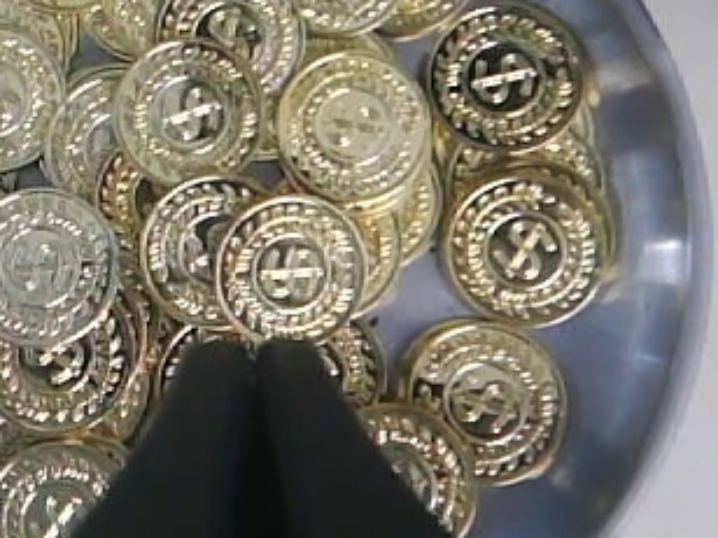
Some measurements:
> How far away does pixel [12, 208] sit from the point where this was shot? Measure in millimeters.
245 millimeters
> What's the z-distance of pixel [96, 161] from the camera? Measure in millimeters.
250 millimeters
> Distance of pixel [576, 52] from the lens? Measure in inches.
10.1 inches
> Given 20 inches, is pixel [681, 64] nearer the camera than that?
Yes
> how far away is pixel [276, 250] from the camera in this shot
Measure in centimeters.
25.0 centimeters
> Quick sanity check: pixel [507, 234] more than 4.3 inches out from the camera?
Yes
